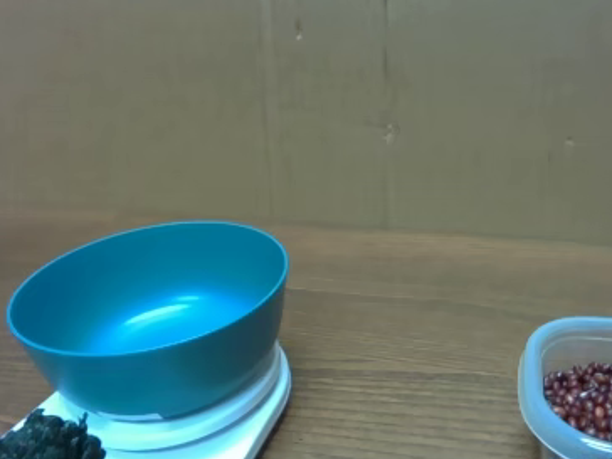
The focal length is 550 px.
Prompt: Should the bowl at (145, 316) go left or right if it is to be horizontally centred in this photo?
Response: Right

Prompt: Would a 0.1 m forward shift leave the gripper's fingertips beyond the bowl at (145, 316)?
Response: No

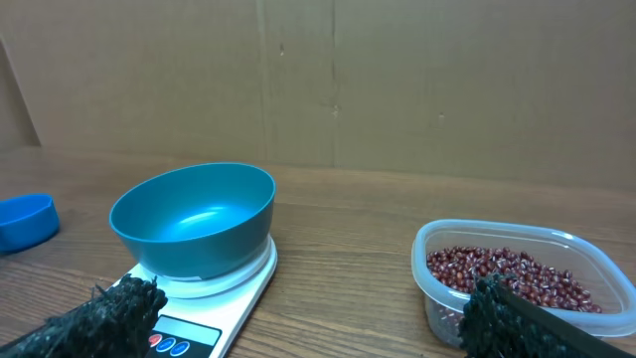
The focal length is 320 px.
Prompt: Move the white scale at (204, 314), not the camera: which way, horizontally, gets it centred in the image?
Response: Right

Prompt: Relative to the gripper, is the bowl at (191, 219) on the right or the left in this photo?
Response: Left

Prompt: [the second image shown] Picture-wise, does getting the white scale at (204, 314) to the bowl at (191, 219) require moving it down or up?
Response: Up

